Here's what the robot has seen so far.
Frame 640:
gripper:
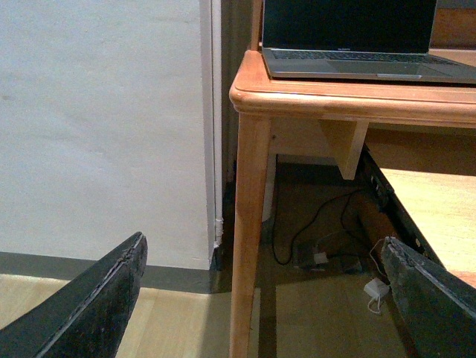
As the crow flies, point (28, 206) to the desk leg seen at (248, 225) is 72.1 cm.
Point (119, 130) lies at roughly 69.5 cm from the camera.
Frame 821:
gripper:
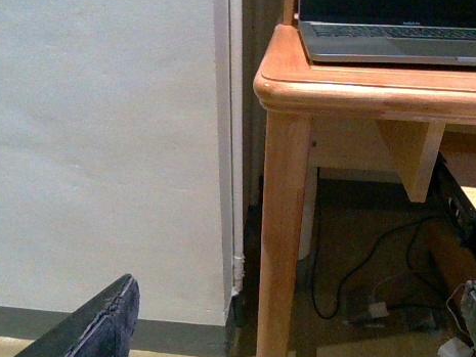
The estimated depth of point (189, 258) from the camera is 83.2 cm.
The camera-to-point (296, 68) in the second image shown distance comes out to 35.6 cm.
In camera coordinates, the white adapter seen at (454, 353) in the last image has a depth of 93.3 cm.
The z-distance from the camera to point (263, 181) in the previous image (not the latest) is 39.5 cm.
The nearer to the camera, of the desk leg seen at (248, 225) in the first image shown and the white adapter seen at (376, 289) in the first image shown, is the desk leg.
